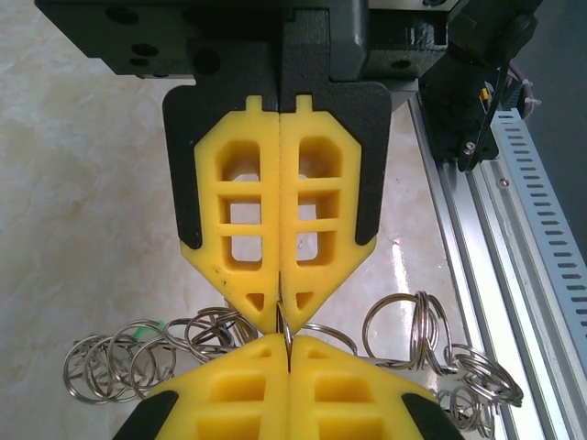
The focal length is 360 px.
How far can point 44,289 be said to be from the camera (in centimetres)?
31.9

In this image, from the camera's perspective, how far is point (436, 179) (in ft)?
1.244

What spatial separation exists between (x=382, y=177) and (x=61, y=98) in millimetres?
459

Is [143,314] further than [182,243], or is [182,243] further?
[143,314]

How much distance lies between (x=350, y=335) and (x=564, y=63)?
0.456 m

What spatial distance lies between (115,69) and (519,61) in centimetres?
52.8

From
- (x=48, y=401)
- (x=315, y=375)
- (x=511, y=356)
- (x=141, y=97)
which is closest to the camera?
(x=315, y=375)

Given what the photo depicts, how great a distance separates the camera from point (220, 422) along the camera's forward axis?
0.059m

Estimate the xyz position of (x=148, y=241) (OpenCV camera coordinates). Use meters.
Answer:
(-0.132, 0.018, 0.341)

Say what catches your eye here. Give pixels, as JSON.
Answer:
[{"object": "keyring", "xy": [286, 334]}, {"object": "green tag", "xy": [138, 331]}]

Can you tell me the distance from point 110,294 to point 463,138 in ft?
1.264

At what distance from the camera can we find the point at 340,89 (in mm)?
82

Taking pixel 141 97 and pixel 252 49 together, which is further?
pixel 141 97

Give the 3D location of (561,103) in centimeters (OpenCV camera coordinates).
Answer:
(33.2, -14.5, 43.1)

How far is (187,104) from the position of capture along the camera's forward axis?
0.082 metres

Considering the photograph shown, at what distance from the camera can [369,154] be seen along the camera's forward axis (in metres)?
0.087

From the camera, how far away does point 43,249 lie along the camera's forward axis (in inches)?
13.18

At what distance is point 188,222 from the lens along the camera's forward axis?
9.0 centimetres
